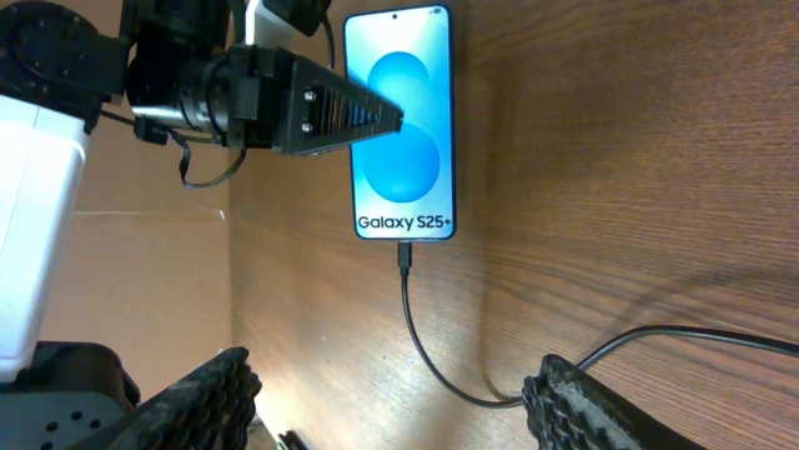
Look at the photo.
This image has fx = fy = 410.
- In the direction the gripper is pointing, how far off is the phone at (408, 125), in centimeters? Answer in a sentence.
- Depth-wise, along the approach, the phone at (408, 125) lies in front of the fingers by 19.9 centimeters.
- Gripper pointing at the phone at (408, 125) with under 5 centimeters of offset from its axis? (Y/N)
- Y.
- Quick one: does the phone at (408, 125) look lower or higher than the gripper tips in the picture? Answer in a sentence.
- In the picture, the phone at (408, 125) appears higher than the gripper tips.
